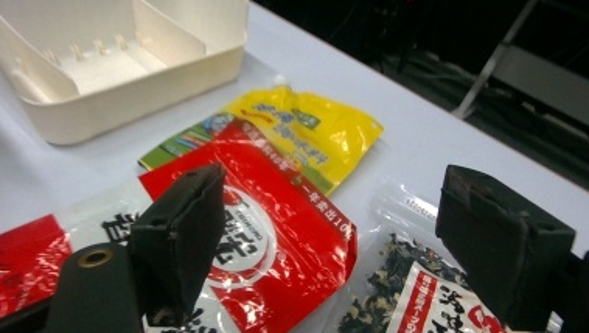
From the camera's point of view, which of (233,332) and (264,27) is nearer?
(233,332)

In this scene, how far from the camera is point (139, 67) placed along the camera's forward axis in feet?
1.259

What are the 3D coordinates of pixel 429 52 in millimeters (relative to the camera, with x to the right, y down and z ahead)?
(837, -706, 2081)

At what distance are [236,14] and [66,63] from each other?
0.620 feet

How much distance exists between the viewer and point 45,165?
0.890 feet

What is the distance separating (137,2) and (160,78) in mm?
136

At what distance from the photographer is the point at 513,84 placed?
1501mm

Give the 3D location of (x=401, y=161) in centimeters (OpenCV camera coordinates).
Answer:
(11.4, -0.6, 35.9)

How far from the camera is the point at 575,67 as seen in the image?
1399 millimetres

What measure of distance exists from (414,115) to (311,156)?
0.190 meters

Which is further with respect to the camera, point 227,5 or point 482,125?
point 482,125

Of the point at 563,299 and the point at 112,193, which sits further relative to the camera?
the point at 112,193

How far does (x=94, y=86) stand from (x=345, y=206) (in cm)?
28.0

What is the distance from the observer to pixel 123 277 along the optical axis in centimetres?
5.9

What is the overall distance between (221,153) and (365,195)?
136 millimetres

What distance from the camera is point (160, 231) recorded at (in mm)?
65

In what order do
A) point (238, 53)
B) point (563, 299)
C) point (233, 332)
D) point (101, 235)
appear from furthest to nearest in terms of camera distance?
point (238, 53) > point (101, 235) > point (233, 332) > point (563, 299)

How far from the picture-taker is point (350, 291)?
0.218 meters

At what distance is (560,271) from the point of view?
0.065 m

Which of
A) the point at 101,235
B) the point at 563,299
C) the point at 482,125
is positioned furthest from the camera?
the point at 482,125

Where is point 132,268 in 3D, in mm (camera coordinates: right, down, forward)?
(-31, 20, 65)

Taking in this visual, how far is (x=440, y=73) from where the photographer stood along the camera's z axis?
1.969 metres

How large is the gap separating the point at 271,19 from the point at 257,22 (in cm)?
3.3
